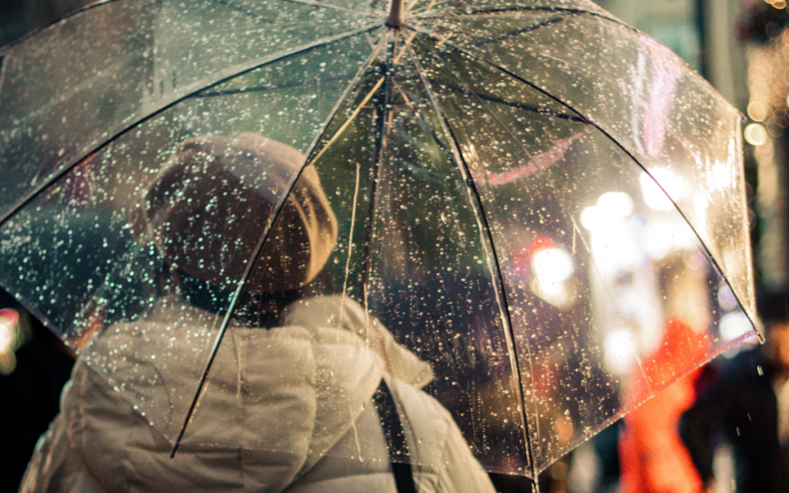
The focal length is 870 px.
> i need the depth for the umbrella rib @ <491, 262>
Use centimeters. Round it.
93 centimetres.
